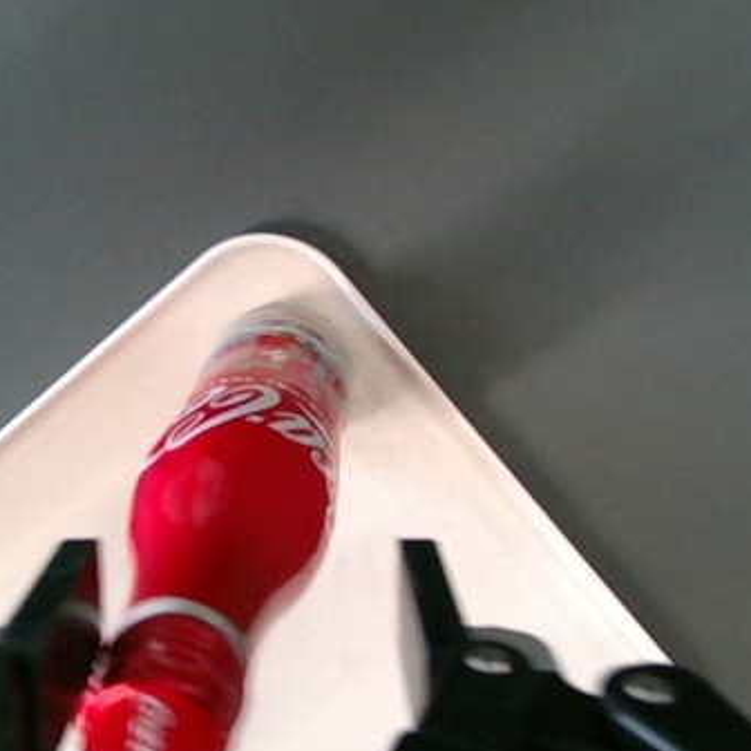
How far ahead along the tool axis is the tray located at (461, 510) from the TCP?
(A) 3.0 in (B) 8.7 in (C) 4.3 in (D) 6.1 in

(D) 6.1 in

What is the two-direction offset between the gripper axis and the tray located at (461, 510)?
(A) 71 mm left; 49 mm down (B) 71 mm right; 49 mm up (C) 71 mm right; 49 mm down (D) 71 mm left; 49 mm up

(C) 71 mm right; 49 mm down

